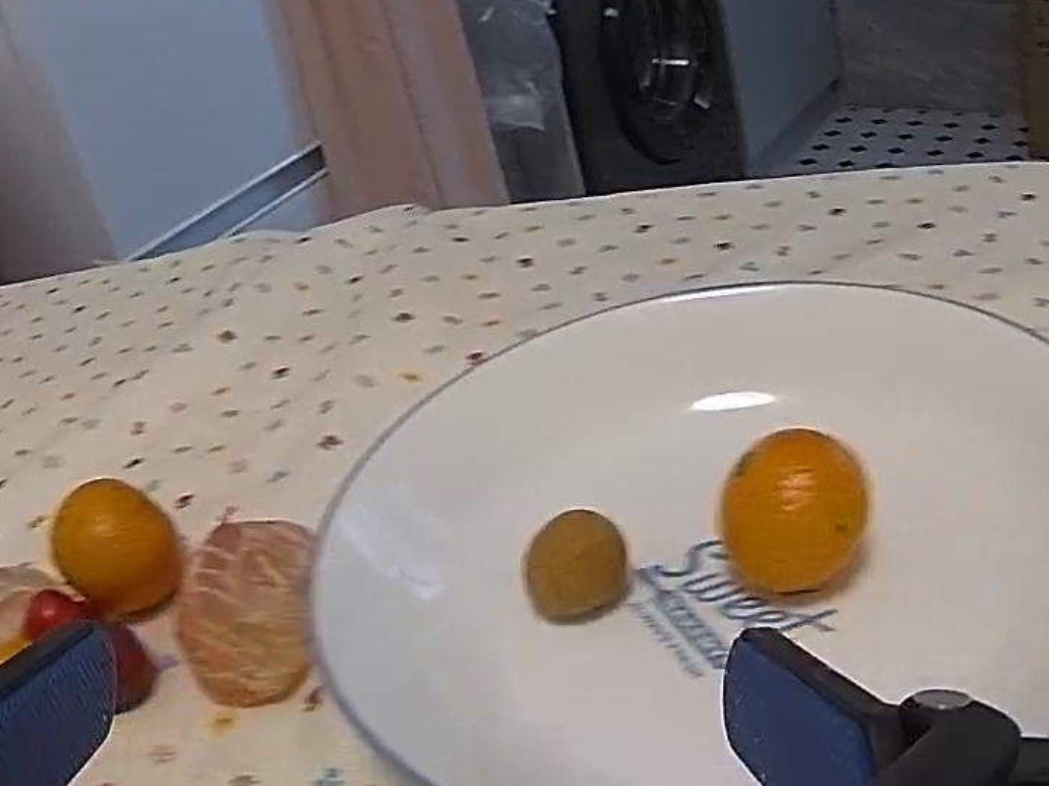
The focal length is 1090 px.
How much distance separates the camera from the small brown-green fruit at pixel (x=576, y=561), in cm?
About 26.4cm
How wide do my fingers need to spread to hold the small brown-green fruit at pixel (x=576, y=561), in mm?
About 27mm
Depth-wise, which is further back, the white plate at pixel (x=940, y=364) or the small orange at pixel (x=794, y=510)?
The white plate
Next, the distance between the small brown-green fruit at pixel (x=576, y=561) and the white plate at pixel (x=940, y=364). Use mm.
About 121mm
